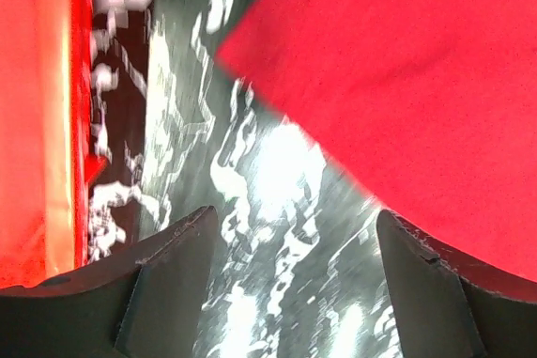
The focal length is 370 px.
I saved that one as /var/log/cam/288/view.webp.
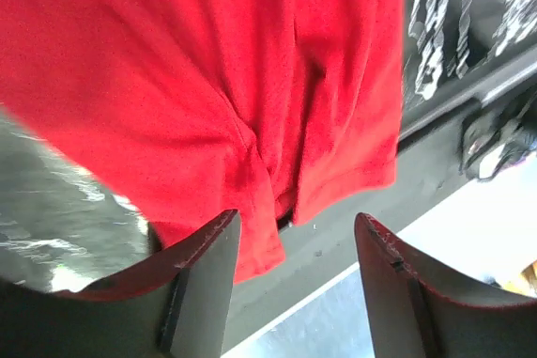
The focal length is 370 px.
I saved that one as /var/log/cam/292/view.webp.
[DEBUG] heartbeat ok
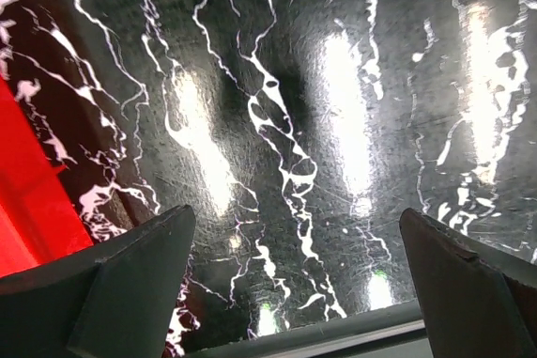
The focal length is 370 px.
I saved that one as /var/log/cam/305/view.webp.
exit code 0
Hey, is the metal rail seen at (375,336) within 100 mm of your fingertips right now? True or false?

False.

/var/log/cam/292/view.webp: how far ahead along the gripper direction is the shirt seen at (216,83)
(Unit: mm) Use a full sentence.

In the gripper's forward direction, the gap from the tips to the shirt seen at (216,83) measures 94 mm.

